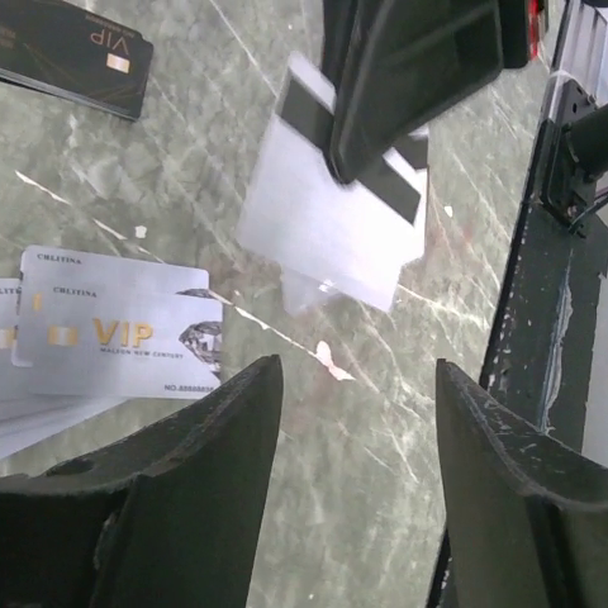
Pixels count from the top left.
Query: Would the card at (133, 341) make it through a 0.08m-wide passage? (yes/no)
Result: Yes
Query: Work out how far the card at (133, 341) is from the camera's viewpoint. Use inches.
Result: 10.5
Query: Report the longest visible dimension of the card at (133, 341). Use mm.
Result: 79
